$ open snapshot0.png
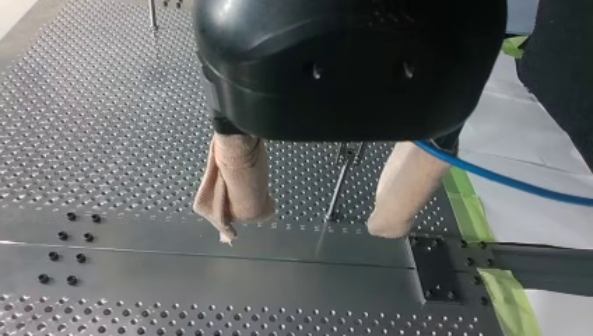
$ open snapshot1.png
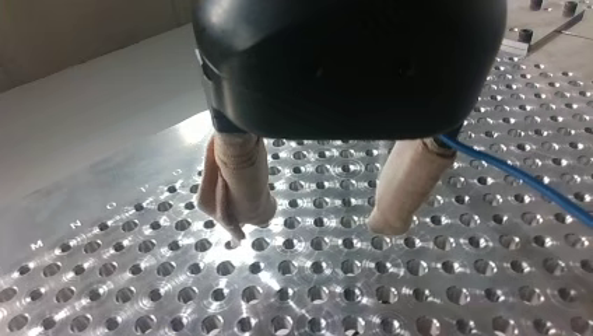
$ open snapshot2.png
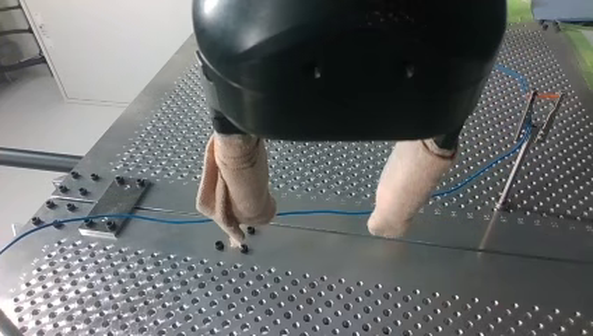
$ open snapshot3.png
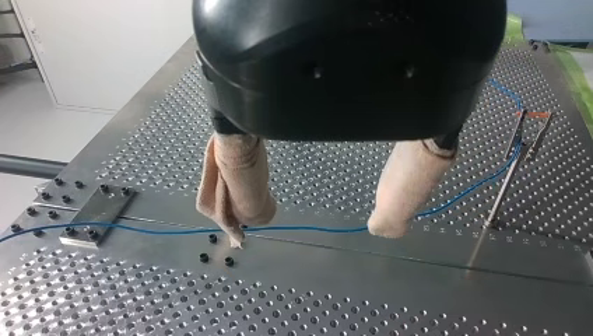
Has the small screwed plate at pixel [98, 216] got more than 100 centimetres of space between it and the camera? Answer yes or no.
no
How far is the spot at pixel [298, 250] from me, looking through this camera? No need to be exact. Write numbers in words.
fifty-one centimetres
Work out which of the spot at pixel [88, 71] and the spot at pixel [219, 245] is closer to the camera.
the spot at pixel [219, 245]
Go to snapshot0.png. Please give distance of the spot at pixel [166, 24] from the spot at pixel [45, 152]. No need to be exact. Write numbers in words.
forty-three centimetres
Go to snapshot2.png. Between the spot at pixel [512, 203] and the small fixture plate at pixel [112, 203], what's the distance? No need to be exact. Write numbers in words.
fifty-two centimetres
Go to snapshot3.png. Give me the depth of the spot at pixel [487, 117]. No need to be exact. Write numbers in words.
seventy-four centimetres
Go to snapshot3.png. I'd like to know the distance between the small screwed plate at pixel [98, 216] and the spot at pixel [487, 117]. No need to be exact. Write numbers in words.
sixty-three centimetres
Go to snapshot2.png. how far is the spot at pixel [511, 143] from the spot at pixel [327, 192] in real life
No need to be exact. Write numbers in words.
thirty centimetres
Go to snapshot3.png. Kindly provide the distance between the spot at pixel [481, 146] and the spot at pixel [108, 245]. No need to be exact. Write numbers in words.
fifty-six centimetres
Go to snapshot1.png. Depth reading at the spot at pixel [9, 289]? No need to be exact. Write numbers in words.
twenty centimetres
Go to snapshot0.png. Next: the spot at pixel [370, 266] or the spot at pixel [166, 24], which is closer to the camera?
the spot at pixel [370, 266]
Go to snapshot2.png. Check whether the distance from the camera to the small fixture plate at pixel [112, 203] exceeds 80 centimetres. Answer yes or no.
no
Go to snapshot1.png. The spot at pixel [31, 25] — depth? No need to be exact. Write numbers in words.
two hundred seven centimetres
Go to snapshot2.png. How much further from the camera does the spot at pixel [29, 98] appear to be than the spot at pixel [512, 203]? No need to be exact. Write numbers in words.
one hundred forty-eight centimetres
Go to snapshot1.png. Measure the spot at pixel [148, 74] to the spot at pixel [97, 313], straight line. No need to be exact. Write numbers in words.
two hundred nine centimetres
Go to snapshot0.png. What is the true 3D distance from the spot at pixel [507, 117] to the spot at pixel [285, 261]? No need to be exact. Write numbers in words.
sixty-two centimetres
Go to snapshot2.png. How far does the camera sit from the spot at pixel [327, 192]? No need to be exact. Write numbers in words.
fifty-seven centimetres
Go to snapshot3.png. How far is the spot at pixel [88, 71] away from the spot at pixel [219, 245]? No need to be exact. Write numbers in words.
one hundred sixty-two centimetres
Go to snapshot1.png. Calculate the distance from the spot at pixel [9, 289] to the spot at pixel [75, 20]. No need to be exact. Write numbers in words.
two hundred forty centimetres
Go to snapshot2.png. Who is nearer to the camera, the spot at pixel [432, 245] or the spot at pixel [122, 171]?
the spot at pixel [432, 245]
